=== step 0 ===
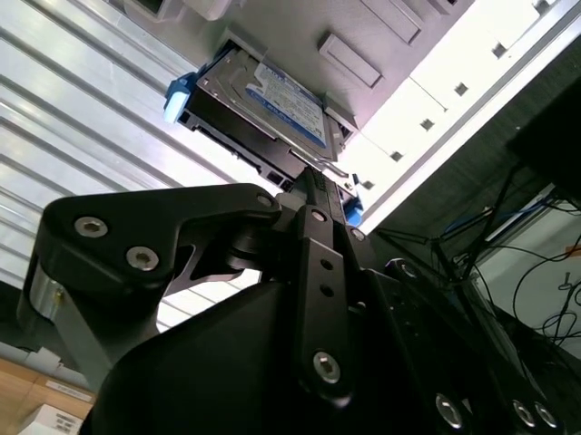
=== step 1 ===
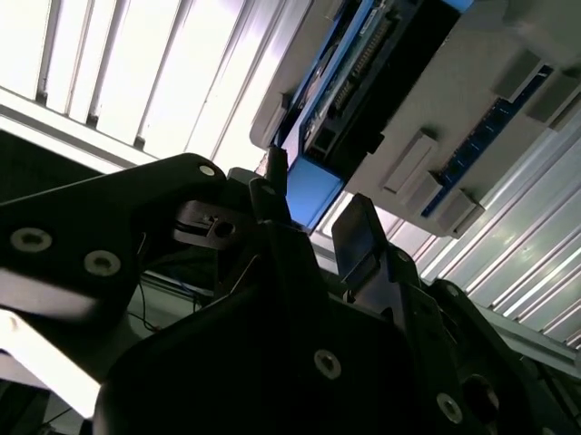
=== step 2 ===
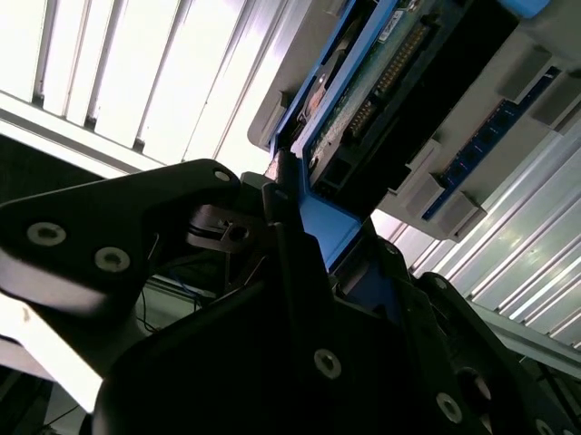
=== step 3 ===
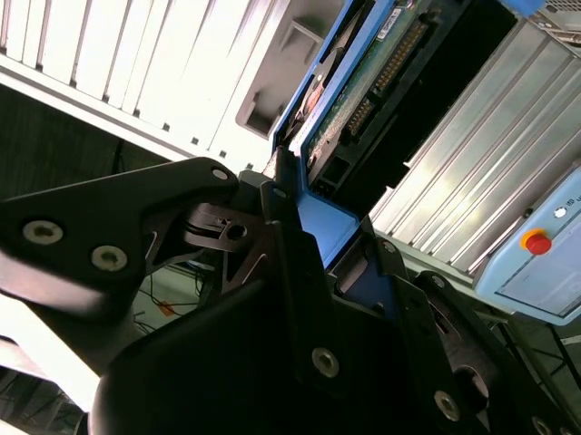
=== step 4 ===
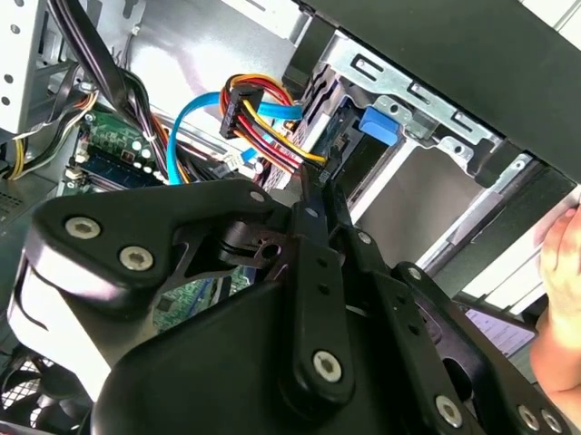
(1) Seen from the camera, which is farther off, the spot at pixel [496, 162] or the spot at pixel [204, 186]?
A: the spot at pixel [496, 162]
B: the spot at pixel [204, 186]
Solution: A
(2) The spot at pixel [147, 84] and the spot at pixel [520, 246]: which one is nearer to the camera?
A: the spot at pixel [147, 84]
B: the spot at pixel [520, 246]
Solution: A
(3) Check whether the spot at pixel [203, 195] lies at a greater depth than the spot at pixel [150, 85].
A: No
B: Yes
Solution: A
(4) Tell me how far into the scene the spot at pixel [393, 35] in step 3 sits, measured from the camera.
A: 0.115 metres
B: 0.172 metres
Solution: A
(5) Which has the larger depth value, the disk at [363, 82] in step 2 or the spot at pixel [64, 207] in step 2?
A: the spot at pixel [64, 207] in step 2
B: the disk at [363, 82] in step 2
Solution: B
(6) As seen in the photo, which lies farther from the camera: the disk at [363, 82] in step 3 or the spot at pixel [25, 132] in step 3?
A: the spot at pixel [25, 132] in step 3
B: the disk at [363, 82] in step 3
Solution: A
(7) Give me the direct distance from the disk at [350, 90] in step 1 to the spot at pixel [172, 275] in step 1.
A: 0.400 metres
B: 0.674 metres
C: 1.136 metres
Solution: C
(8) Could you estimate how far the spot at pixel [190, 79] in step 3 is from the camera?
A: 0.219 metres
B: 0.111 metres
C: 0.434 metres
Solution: C
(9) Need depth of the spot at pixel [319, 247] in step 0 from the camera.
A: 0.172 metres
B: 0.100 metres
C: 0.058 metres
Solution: B
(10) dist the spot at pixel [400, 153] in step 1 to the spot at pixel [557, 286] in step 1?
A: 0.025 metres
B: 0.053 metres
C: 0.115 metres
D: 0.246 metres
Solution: D
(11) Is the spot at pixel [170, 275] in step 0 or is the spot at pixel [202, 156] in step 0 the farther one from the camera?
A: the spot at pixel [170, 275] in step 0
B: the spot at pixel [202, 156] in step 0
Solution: B
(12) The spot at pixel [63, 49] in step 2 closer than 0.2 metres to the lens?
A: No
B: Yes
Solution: A
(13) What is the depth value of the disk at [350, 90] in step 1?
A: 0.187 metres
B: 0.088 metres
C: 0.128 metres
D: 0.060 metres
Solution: C
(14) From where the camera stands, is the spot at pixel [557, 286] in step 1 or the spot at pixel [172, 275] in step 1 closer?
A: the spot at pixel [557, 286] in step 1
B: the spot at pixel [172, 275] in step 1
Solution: A
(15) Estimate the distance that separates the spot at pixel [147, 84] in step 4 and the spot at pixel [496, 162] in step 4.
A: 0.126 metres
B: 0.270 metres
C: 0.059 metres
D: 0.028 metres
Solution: B
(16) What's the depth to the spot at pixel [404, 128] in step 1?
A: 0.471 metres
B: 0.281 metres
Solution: B
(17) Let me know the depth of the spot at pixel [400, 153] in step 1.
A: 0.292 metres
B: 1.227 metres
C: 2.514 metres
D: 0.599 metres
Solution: A
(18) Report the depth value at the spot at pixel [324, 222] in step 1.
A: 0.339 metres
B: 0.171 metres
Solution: A
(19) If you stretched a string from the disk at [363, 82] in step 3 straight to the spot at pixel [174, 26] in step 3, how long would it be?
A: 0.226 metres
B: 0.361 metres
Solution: B
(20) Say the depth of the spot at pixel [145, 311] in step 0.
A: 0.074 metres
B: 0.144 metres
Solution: A
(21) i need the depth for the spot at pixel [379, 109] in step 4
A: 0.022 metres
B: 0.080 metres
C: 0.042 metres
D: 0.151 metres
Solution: D
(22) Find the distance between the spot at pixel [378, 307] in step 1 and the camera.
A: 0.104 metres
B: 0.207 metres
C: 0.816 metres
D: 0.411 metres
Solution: A
